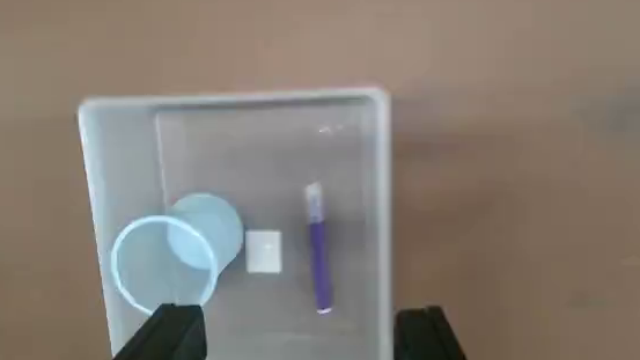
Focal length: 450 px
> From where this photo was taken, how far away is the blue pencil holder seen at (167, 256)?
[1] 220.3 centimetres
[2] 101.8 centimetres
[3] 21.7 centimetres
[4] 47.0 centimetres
4
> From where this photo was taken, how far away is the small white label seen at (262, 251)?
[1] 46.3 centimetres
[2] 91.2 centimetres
1
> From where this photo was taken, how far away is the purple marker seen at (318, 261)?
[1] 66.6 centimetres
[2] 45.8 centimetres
2
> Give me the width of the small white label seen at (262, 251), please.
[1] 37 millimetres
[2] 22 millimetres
1
